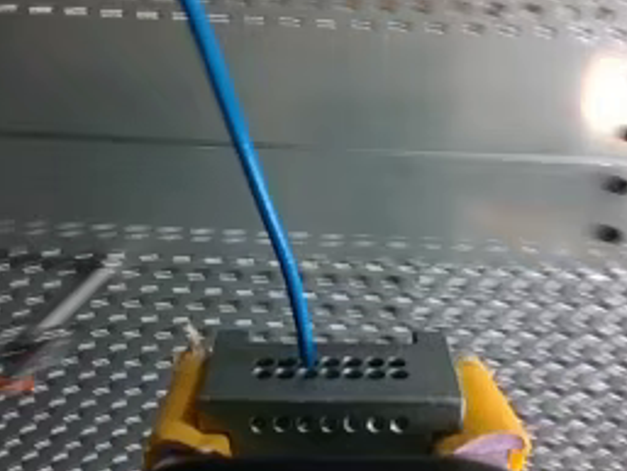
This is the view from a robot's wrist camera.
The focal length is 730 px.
Depth reading at pixel (69, 267)?
A: 18 in B: 11 in
A
Distance of pixel (474, 10) from the lens?
A: 16 in B: 9 in
A
camera to pixel (333, 272) distance pls
A: 37 in B: 9 in C: 4 in D: 18 in
D
Quick one: depth of pixel (279, 150)?
A: 10 in B: 17 in C: 29 in
B
Please report the distance between the lens and pixel (620, 184).
A: 8 in B: 5 in C: 11 in D: 17 in
D
